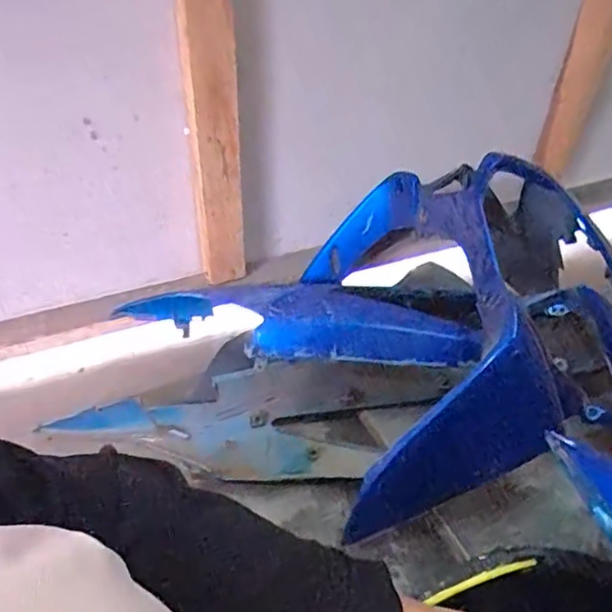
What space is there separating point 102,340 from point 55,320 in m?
0.070

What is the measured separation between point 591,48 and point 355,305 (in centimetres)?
66.4

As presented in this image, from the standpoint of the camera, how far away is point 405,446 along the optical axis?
62.4 cm

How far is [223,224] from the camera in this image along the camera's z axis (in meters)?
0.862

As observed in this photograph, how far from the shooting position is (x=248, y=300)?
770 mm

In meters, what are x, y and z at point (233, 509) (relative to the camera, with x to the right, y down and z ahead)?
(-0.045, 0.126, 0.362)

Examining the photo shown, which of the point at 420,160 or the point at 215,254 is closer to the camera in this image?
the point at 215,254

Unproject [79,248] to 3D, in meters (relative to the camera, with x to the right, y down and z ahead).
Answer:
(-0.339, -0.085, 0.873)

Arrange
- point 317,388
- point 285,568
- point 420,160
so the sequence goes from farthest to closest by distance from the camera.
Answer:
point 420,160 > point 317,388 > point 285,568

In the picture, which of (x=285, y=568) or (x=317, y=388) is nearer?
(x=285, y=568)

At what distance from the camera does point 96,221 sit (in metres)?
0.850

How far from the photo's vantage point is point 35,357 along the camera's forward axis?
32.54 inches

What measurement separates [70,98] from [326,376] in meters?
0.467

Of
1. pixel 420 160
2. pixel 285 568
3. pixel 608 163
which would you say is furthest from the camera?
pixel 420 160

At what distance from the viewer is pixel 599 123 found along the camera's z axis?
1.151 metres

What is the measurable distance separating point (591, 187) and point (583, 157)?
79 mm

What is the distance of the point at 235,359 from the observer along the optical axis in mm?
822

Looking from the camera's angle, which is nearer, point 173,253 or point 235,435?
point 235,435

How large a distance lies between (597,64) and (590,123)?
0.137 m

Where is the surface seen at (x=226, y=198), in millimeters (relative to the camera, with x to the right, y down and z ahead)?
(-114, -153, 832)

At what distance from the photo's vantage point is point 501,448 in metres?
0.620

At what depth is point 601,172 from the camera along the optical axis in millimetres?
1257

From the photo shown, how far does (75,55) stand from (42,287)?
0.449m
